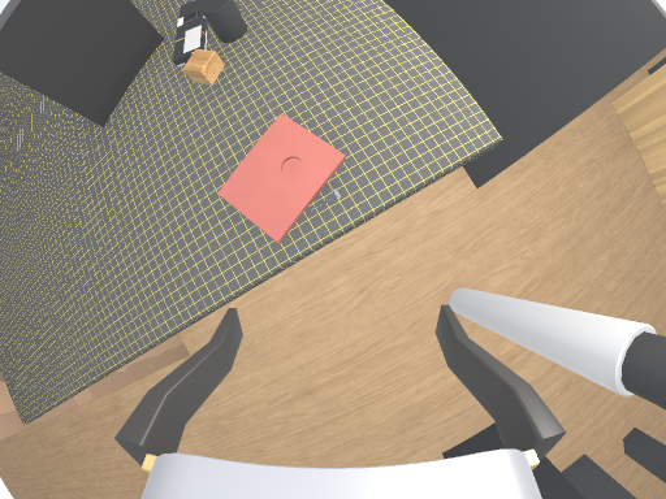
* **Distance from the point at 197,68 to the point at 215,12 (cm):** 6.7
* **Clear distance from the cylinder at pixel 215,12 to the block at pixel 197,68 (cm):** 3.2
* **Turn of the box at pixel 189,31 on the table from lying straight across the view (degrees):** 81
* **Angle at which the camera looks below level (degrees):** 84
